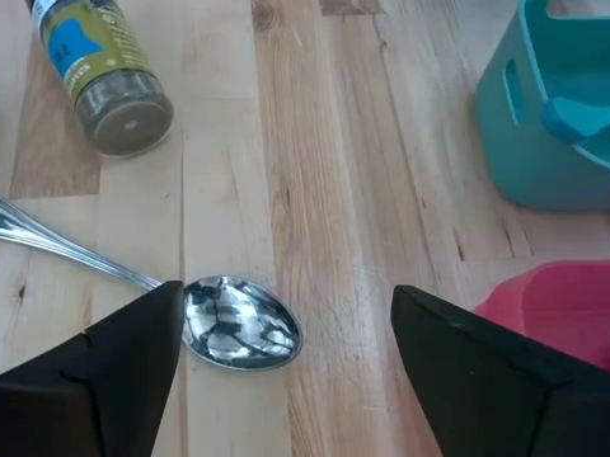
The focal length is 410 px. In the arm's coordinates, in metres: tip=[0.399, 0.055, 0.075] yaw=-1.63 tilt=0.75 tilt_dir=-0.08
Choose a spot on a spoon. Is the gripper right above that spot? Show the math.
Spoon: pixel (242, 328)
Where the gripper would land: (275, 335)
Offset right in the picture ≈ -0.014 m
Offset up in the picture ≈ 0.003 m
Picture right, in the arm's axes = (cos(yaw), sin(yaw)) = (cos(-1.63), sin(-1.63)) = (-0.059, -0.998)
Picture up, in the arm's axes = (-sin(yaw), cos(yaw)) = (0.998, -0.059)
Move = offset right × picture right + offset up × picture up = -0.014 × (-0.059, -0.998) + 0.003 × (0.998, -0.059) = (0.004, 0.014) m
Goal = tip + move = (0.399, 0.055) + (0.004, 0.014) = (0.403, 0.069) m
Distance to move = √(0.004² + 0.014²) = 0.015 m
Lined up (within 0.02 m)? 0.015 < 0.02, so yes
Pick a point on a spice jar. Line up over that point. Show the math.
Spice jar: pixel (122, 107)
Where the gripper would land: (275, 335)
Offset right in the picture ≈ -0.068 m
Offset up in the picture ≈ 0.097 m
Picture right, in the arm's axes = (cos(yaw), sin(yaw)) = (cos(-1.63), sin(-1.63)) = (-0.059, -0.998)
Picture up, in the arm's axes = (-sin(yaw), cos(yaw)) = (0.998, -0.059)
Move = offset right × picture right + offset up × picture up = -0.068 × (-0.059, -0.998) + 0.097 × (0.998, -0.059) = (0.101, 0.062) m
Goal = tip + move = (0.399, 0.055) + (0.101, 0.062) = (0.500, 0.117) m
Distance to move = √(0.101² + 0.062²) = 0.119 m
Lined up already (within 0.02 m)? 0.119 ≥ 0.02, so no
